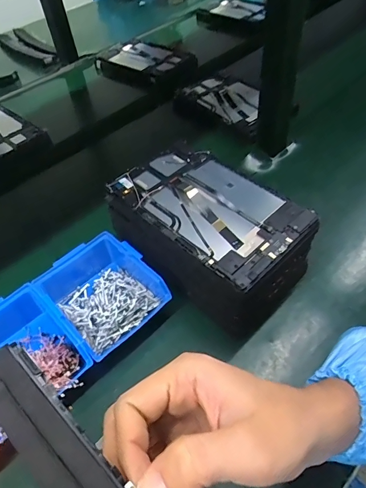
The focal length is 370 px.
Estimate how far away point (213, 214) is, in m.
0.47
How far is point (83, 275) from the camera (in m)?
0.46
